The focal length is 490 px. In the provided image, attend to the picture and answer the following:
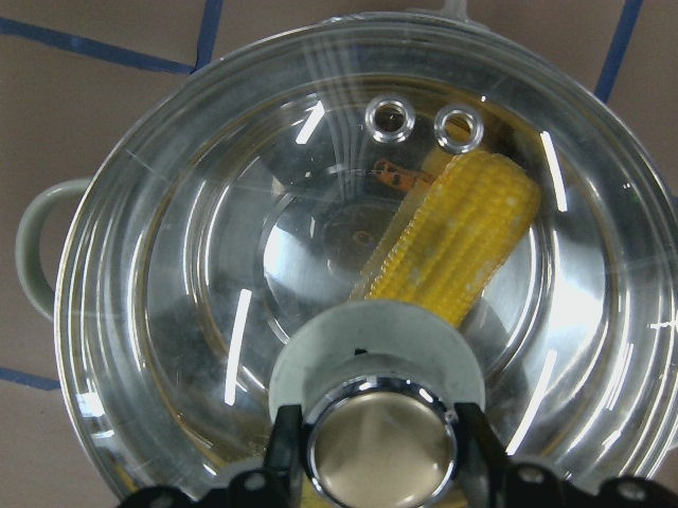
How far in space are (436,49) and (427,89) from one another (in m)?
0.018

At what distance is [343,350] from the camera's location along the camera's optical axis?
0.145 metres

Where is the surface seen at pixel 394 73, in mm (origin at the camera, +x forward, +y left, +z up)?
(183, -20, 68)

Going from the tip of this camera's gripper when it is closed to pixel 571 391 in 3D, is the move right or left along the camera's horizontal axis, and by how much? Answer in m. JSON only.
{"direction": "right", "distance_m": 0.089}

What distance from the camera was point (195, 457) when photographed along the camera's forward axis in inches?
8.36

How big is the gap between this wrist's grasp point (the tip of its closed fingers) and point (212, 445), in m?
0.094

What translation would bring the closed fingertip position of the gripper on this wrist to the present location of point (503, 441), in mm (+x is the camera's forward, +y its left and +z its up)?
(68, -64, -29)

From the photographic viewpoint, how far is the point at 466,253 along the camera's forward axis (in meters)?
0.225

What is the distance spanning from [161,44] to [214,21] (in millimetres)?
36

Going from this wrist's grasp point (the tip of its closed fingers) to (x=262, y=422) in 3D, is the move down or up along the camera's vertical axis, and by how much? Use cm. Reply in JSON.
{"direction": "down", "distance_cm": 2.3}

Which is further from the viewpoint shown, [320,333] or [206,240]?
[206,240]

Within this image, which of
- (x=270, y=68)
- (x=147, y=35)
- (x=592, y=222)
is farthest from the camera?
(x=147, y=35)

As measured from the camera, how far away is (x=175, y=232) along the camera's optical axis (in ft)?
0.687

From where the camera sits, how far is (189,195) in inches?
8.11

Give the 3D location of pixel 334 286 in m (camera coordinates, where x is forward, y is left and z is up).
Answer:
(0.272, 0.003, -0.017)

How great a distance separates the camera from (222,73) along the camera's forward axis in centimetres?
17.2

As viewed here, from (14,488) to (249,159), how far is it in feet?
1.125

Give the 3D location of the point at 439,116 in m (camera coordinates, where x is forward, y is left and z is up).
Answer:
(0.202, -0.041, 0.057)

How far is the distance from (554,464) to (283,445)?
0.140 meters

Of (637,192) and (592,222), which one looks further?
(592,222)

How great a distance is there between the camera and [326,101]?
0.650 ft

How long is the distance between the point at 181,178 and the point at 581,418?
7.61 inches

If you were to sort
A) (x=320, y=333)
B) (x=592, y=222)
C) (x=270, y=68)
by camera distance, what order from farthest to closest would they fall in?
(x=592, y=222), (x=270, y=68), (x=320, y=333)

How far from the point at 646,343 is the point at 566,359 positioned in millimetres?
36

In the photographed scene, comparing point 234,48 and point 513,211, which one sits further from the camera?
point 234,48

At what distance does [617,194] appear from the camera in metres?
0.185

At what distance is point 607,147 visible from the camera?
0.578 feet
